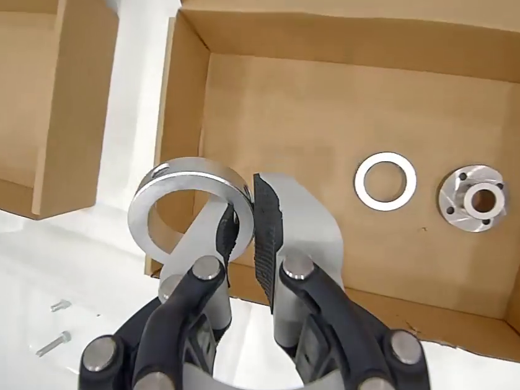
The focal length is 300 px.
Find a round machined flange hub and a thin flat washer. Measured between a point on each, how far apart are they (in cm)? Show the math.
Round machined flange hub: pixel (455, 201), depth ≈ 24.6 cm
Thin flat washer: pixel (360, 181), depth ≈ 26.1 cm
Gap across the image ≈ 8.1 cm
Depth gap = 26.1 − 24.6 = 1.5 cm
Straight-line distance = √(gap across the image² + depth gap²) = √(8.1² + 1.5²) = 8.2 cm
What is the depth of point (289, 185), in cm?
11.6
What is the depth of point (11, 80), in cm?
34.5
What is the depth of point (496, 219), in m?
0.245
